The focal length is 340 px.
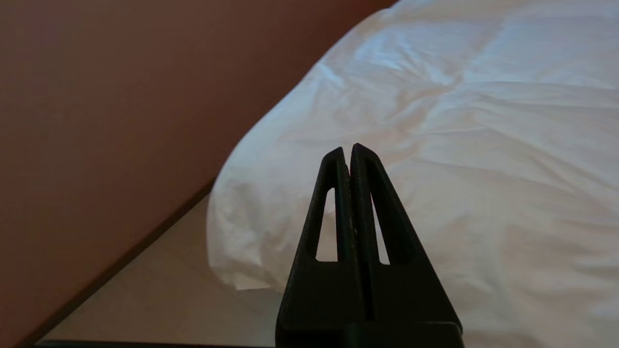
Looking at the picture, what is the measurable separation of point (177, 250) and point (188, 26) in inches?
35.68

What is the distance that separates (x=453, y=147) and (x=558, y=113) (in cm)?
16.4

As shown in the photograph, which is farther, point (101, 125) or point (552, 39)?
point (101, 125)

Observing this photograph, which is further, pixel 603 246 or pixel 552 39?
pixel 552 39

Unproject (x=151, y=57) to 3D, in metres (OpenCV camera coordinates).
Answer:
(-0.590, -0.436, 1.276)

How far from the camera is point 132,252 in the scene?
1.426 meters

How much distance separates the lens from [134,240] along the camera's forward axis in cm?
142.0

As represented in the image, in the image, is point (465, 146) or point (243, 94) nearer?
point (465, 146)

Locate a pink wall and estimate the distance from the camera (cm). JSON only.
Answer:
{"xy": [86, 110], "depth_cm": 116.5}

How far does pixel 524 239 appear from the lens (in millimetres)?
349

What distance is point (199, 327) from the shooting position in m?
1.123

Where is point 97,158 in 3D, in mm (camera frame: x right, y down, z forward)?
(-761, -57, 1233)

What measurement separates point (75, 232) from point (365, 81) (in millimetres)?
1185

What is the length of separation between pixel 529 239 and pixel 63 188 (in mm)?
1364

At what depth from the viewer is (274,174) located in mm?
591

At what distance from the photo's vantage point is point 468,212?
0.392 m

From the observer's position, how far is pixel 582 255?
33.7 centimetres

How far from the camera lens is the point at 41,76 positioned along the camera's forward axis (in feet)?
3.422
